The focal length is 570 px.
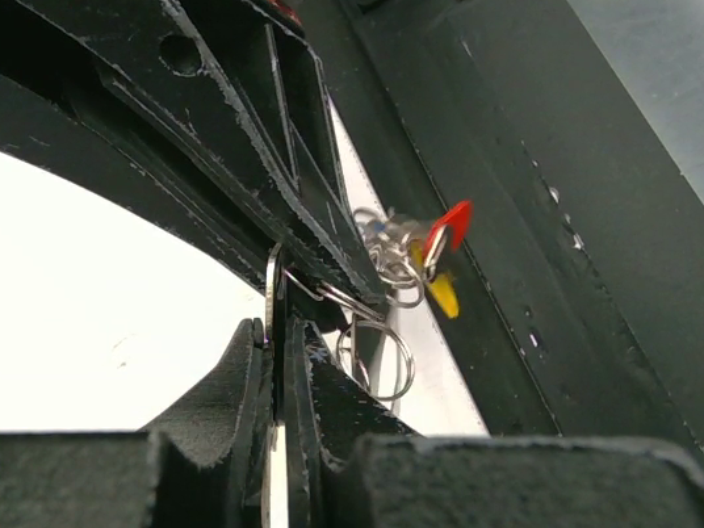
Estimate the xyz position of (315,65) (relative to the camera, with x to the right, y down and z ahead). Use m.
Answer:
(-0.011, -0.057, 0.164)

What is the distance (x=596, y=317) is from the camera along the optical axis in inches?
13.77

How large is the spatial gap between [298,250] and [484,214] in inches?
10.09

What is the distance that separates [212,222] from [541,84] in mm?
308

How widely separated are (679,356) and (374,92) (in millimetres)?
253

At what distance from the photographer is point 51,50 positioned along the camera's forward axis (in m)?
0.117

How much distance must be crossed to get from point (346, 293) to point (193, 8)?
0.270ft

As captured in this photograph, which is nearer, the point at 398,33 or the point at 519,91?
the point at 519,91

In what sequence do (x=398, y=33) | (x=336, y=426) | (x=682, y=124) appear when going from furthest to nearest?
(x=398, y=33)
(x=682, y=124)
(x=336, y=426)

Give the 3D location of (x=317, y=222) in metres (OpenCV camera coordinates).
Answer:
(-0.009, -0.010, 0.141)

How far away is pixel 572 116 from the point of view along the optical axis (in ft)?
1.222

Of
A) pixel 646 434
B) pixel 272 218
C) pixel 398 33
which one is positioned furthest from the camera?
pixel 398 33

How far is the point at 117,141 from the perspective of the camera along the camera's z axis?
0.124 m

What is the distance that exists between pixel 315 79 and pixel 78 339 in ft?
1.210

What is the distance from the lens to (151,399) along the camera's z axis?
0.414 metres

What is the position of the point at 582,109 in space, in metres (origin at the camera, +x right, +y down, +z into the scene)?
(0.143, -0.096, 0.371)

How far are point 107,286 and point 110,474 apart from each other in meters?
0.453

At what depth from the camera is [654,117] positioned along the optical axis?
363 mm

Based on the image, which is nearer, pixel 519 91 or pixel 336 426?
pixel 336 426

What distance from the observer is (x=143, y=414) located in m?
0.413

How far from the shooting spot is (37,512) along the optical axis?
29mm

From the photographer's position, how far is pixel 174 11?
0.108 meters
